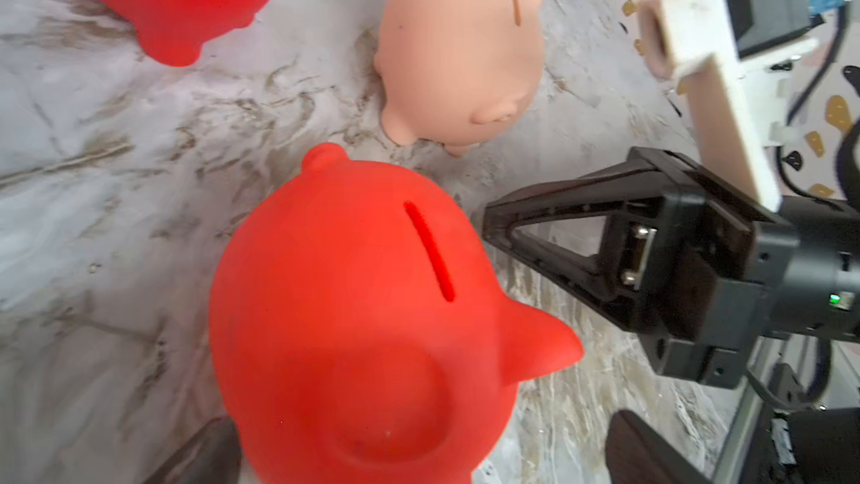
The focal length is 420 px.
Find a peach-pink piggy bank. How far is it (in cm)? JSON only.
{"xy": [459, 58], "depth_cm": 22.5}
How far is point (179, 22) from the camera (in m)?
0.190
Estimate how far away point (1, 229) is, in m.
0.153
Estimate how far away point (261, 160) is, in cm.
22.1
